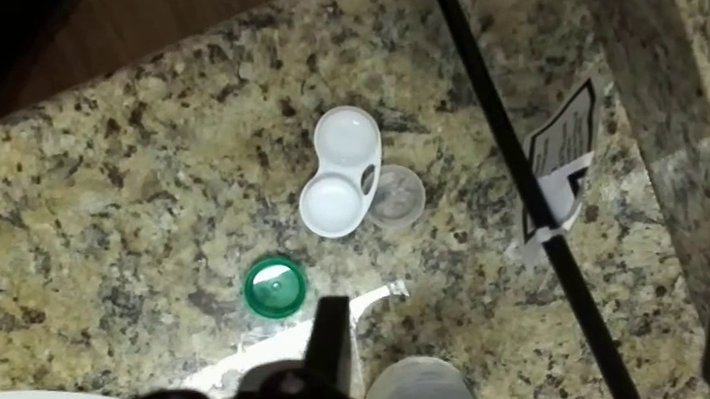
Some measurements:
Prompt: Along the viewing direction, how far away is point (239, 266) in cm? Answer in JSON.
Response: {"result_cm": 32}

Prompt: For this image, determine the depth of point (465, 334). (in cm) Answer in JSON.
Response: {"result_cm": 33}

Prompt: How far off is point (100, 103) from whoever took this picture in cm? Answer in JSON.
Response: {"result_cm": 32}

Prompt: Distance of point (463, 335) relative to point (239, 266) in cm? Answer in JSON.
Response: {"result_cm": 12}

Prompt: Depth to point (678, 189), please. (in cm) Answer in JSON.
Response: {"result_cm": 29}

